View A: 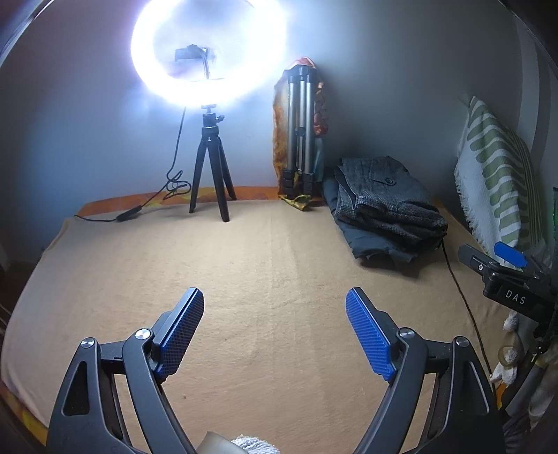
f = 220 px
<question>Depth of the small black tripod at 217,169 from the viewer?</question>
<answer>Approx. 36.0 cm</answer>
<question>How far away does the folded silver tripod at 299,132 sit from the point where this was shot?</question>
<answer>Approx. 39.6 cm</answer>
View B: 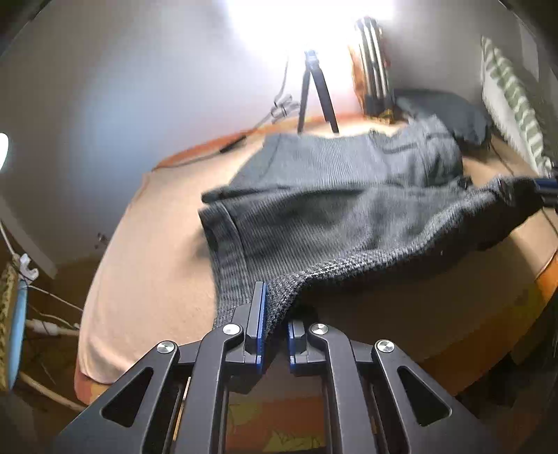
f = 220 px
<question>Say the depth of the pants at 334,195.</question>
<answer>Approx. 21.3 cm</answer>
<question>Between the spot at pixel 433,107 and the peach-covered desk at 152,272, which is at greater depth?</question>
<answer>The spot at pixel 433,107</answer>
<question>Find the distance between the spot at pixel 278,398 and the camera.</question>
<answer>Approx. 11.5 cm</answer>
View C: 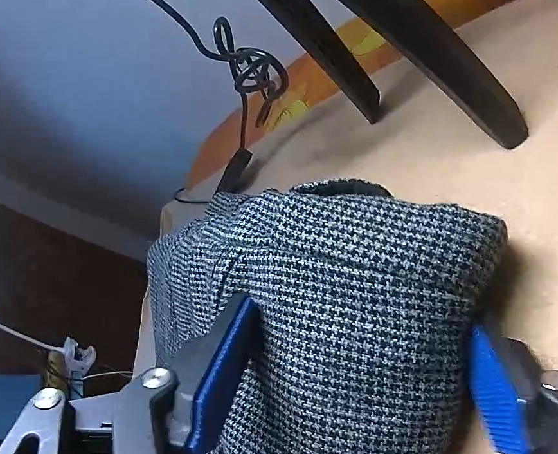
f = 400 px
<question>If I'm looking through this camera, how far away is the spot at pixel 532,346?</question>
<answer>Approx. 9.2 cm</answer>
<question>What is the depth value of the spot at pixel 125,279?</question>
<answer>Approx. 162.3 cm</answer>
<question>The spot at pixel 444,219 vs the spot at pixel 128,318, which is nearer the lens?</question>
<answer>The spot at pixel 444,219</answer>
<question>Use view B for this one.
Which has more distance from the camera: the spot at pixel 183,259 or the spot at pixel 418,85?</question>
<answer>The spot at pixel 418,85</answer>
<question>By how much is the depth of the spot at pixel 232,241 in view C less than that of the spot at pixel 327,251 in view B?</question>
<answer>4.5 cm</answer>
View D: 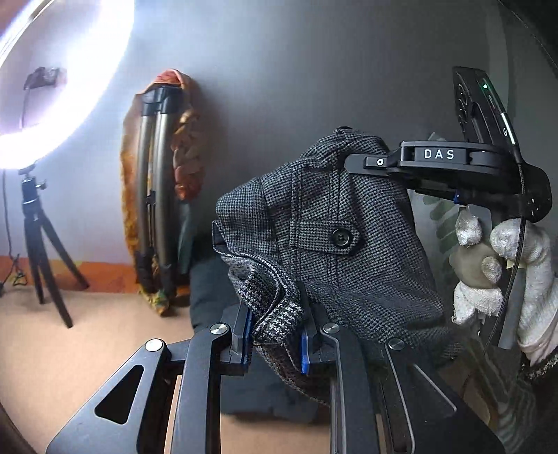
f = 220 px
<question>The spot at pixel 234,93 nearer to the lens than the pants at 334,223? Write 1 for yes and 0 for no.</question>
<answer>0</answer>
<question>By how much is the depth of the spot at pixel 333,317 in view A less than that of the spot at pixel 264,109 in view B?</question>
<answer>24.7 cm</answer>
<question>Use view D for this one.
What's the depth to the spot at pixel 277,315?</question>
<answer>Approx. 8.7 cm</answer>
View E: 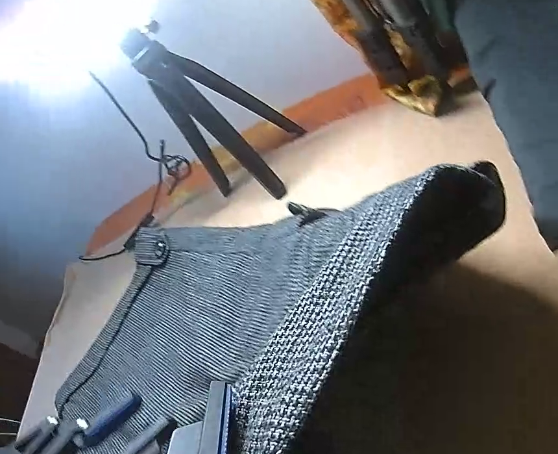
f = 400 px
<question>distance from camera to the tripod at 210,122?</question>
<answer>Approx. 33.2 cm</answer>
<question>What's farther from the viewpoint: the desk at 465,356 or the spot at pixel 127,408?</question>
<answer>The spot at pixel 127,408</answer>
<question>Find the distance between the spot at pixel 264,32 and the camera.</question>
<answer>Approx. 38.1 cm</answer>
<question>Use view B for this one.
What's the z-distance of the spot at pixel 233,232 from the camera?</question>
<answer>Approx. 21.4 cm</answer>
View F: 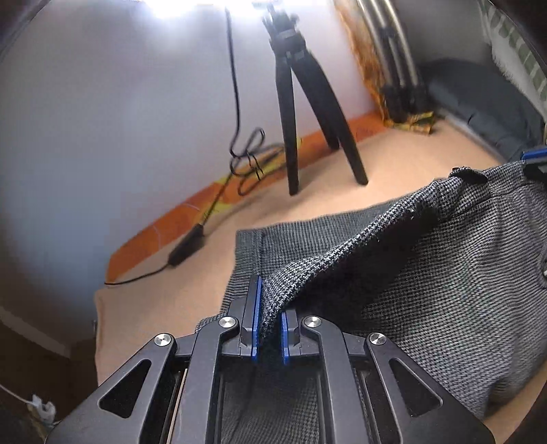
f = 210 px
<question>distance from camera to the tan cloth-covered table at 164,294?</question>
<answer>Approx. 22.0 cm</answer>
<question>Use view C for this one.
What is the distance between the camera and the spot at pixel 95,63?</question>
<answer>Approx. 41.7 cm</answer>
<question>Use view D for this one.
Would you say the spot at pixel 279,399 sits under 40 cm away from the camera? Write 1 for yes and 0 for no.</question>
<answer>1</answer>
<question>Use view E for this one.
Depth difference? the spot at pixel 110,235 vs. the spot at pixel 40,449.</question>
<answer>Approx. 40.0 cm</answer>
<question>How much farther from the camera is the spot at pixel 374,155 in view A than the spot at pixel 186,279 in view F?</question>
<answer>27.1 cm</answer>
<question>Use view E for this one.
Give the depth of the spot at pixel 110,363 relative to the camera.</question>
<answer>Approx. 34.5 cm</answer>
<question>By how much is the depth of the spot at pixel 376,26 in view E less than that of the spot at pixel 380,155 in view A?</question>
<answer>19.0 cm</answer>
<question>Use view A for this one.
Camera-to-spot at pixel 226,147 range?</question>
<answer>Approx. 45.6 cm</answer>
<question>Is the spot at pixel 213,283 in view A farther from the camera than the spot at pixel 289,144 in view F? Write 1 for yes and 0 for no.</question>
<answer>1</answer>
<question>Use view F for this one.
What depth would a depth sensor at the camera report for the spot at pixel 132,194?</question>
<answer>Approx. 27.7 cm</answer>
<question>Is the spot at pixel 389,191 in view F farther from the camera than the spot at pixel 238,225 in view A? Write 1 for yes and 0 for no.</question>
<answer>0</answer>
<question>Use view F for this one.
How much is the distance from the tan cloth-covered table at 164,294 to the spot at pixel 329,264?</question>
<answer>Approx. 20.3 cm</answer>
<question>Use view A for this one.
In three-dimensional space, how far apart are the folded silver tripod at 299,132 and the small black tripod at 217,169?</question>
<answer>Approx. 18.2 cm</answer>
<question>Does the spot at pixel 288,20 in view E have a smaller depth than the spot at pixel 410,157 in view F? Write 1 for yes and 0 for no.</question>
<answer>0</answer>
